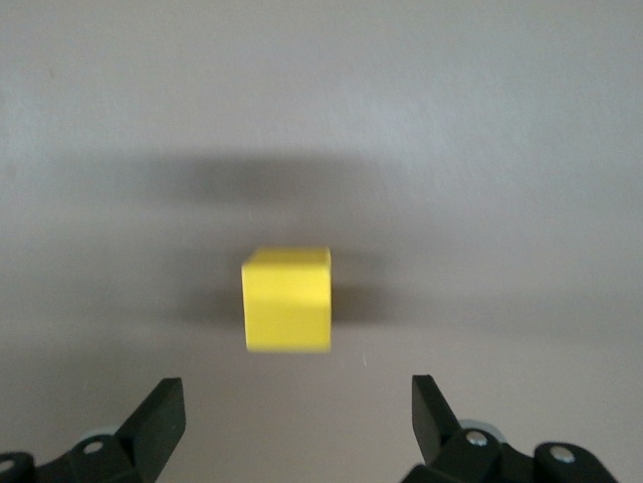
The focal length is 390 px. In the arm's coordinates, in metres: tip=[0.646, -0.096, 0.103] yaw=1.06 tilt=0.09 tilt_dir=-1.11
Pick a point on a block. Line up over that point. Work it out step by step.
Block: at (286, 281)
Spot straight below the gripper: (309, 326)
Error right in the image ~ -0.013 m
Error up in the image ~ 0.027 m
Image right, in the arm's axes = (cos(yaw), sin(yaw)) = (cos(1.06), sin(1.06)) = (0.489, 0.872)
Image up, in the arm's axes = (-sin(yaw), cos(yaw)) = (-0.872, 0.489)
Move = error right * image right + error up * image up = -0.013 * (0.489, 0.872) + 0.027 * (-0.872, 0.489) = (-0.030, 0.002) m
Goal = tip + move = (0.646, -0.096) + (-0.030, 0.002) = (0.616, -0.094) m
Length of the move = sqrt((-0.030)**2 + 0.002**2) = 0.030 m
Lined up before the move (within 0.02 m)? 0.030 >= 0.02, so no
